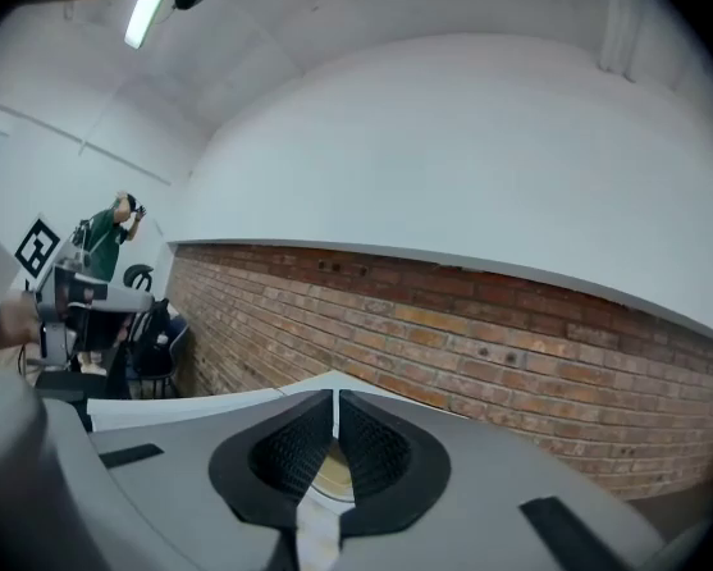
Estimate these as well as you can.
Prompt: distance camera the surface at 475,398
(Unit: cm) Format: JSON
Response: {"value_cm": 48.5}

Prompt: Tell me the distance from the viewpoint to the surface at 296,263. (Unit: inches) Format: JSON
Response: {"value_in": 34.5}

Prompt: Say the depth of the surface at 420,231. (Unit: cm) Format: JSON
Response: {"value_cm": 53.4}

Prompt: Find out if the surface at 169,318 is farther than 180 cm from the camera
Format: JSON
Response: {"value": false}

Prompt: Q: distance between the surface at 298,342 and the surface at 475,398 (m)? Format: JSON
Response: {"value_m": 0.676}

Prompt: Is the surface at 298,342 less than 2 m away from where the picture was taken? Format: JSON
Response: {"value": true}

